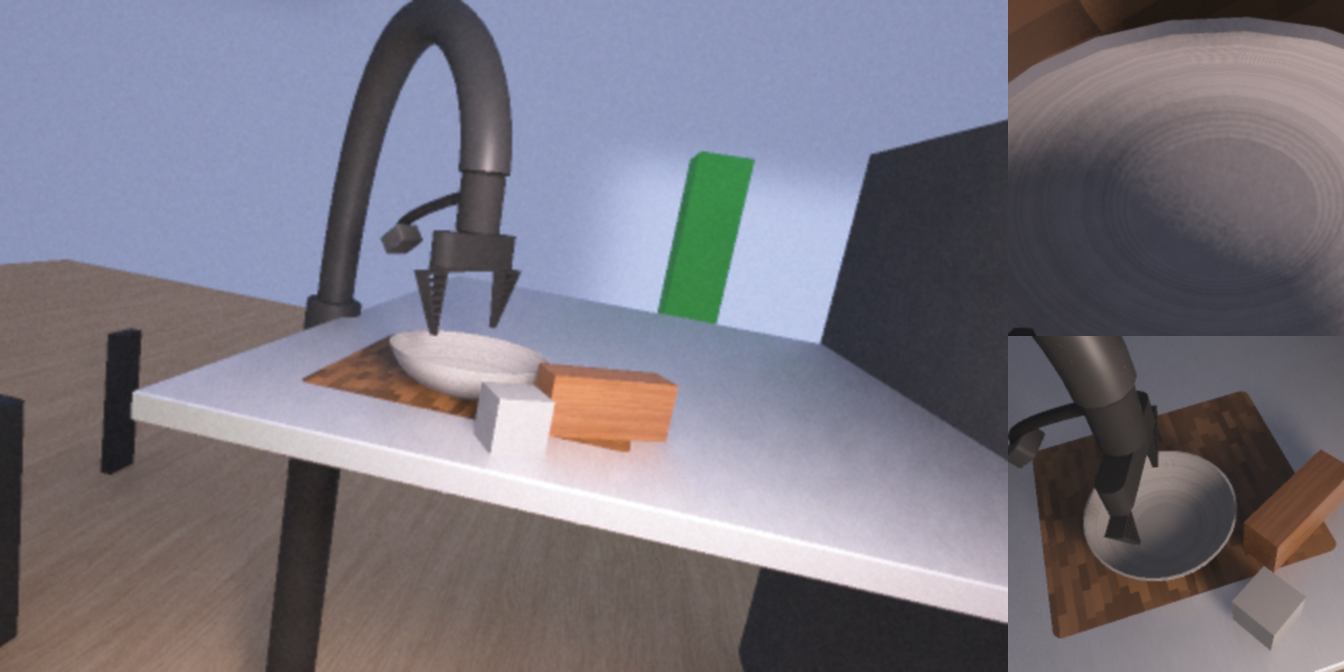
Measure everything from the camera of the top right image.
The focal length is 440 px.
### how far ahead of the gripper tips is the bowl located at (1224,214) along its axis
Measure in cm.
6.6

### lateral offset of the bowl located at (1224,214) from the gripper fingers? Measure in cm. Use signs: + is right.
0.4

